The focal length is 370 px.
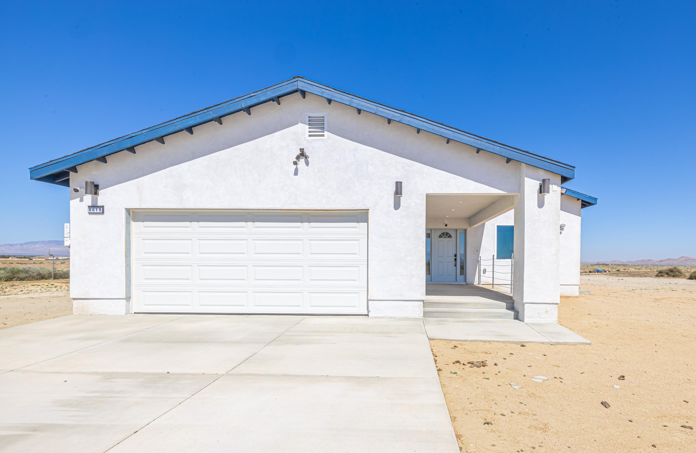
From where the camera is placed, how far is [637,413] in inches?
156

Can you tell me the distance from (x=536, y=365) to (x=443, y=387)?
1871mm

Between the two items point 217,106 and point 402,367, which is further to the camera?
point 217,106

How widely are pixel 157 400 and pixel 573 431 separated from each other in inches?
168

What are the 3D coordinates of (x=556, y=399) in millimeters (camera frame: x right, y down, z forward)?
(2404, 1998, 4286)

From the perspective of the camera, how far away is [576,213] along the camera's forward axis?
14.2 meters

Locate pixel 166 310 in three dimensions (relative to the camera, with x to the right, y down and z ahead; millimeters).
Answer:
(-4417, 2047, 9027)

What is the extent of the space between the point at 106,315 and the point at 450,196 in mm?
8794

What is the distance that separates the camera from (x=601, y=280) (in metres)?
24.6

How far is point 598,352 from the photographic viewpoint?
6292 mm

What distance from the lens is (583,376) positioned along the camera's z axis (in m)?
5.07

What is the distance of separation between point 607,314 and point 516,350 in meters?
5.98

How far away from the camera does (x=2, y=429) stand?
3.45 m

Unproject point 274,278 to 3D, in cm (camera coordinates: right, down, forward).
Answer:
(-176, 124, 886)

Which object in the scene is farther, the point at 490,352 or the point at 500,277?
the point at 500,277

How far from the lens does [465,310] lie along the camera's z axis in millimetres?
8782

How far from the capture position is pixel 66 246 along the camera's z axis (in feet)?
28.4

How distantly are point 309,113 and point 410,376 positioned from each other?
6.28 m

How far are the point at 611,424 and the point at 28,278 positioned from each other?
28.0m

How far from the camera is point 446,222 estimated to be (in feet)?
48.9

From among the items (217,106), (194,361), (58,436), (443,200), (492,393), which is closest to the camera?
(58,436)

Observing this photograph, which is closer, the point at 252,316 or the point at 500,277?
the point at 252,316

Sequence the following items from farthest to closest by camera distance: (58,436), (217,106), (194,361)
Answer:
(217,106)
(194,361)
(58,436)
